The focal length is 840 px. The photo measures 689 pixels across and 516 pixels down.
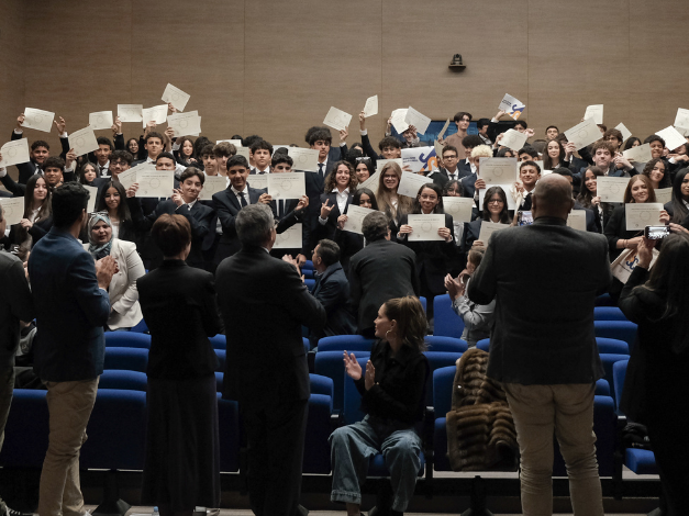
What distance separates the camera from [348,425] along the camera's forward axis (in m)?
3.69

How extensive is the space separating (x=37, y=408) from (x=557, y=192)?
8.04 ft

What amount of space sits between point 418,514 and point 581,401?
132cm

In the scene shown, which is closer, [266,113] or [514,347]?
[514,347]

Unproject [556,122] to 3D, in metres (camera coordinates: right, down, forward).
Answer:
(2.87, -1.84, 11.23)

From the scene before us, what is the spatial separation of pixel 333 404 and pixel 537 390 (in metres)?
1.68

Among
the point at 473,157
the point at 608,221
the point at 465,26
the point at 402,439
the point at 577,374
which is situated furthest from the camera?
the point at 465,26

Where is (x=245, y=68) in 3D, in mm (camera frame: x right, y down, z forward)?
(-1357, -2606, 11515)

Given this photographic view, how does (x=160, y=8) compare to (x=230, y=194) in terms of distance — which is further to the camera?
(x=160, y=8)

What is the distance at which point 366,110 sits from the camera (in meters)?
8.60

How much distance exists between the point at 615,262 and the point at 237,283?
2.02m

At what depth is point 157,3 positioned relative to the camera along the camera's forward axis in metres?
11.5

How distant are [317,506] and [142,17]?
30.2ft

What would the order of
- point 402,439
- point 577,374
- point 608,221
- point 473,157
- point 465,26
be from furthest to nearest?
point 465,26
point 473,157
point 608,221
point 402,439
point 577,374

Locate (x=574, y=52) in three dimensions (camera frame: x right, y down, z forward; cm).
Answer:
(309, -278, 1115)

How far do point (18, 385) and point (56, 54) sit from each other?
858cm

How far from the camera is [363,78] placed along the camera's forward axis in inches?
450

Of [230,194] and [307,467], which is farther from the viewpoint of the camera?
[230,194]

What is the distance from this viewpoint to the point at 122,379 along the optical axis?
13.1 feet

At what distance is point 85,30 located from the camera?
11.6m

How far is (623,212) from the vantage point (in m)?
5.96

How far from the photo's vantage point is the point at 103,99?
11.6 meters

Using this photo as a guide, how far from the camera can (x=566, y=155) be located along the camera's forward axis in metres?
7.82
